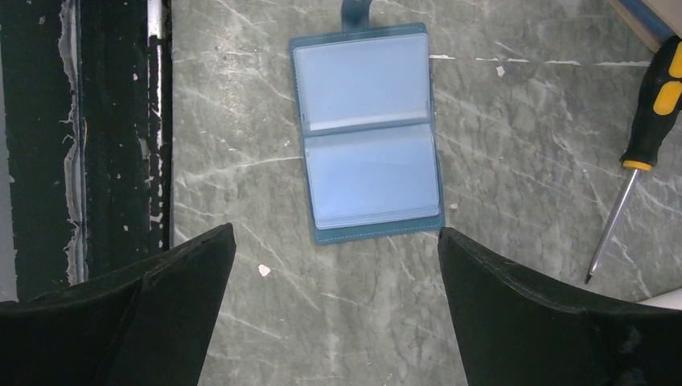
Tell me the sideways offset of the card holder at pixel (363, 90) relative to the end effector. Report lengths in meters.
0.017 to the right

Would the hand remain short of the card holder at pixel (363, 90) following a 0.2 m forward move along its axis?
No.

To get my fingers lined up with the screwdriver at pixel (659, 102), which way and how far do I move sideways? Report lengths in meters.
0.236 to the right

